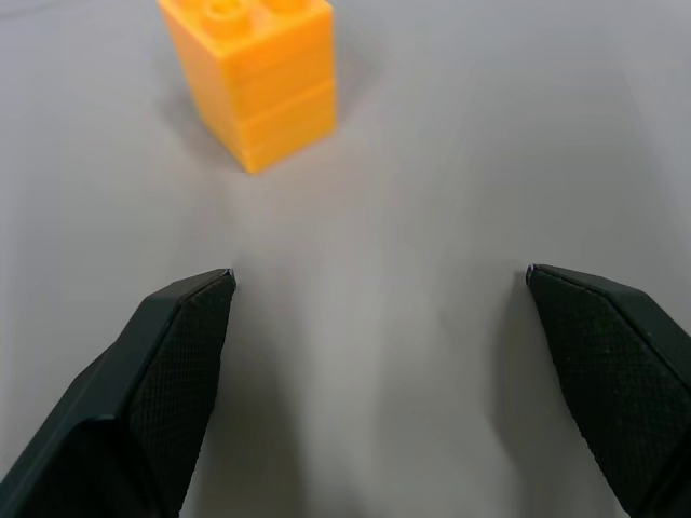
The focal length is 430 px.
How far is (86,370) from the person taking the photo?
0.06 meters

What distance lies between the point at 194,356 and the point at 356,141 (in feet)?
0.24

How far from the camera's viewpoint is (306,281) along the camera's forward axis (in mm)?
99

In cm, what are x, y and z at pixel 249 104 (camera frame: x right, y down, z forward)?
(-2.2, -3.6, 9.8)

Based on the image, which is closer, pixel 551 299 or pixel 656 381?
pixel 656 381

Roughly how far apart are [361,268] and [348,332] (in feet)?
0.05

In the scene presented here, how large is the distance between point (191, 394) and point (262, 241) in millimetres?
43

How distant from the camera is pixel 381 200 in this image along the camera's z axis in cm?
10.9

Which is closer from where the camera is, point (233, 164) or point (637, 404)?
point (637, 404)

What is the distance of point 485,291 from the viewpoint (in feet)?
0.32

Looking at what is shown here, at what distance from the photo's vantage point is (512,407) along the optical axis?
0.09m

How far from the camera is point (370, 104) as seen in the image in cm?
12.7

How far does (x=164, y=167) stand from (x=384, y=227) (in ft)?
0.20

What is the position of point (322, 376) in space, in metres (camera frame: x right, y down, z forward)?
(-0.005, 0.024, 0.088)

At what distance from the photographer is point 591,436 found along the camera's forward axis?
74 mm

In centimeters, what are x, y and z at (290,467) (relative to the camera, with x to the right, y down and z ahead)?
(-1.1, 4.0, 8.1)

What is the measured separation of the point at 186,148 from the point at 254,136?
24 mm

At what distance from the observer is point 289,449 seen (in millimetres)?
82

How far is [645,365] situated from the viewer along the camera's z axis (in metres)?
0.06

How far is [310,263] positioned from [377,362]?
1.10 inches

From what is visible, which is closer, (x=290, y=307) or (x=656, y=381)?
(x=656, y=381)
